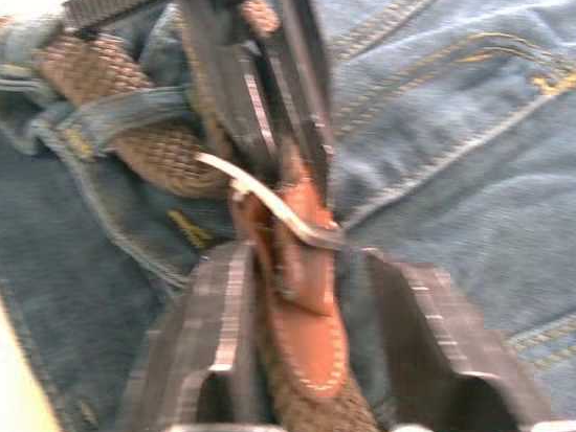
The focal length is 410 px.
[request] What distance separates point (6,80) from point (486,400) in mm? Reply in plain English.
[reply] About 161 millimetres apart.
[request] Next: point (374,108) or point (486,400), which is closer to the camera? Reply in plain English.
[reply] I'd say point (486,400).
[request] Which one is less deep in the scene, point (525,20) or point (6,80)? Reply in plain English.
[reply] Point (6,80) sits closer.
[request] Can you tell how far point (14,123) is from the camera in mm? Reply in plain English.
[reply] It's roughly 151 millimetres from the lens.
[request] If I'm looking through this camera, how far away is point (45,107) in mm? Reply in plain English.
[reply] The depth is 139 millimetres.
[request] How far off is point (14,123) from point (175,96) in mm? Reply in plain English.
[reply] That's roughly 67 millimetres.
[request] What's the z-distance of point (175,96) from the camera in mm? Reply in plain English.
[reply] Close to 134 millimetres.
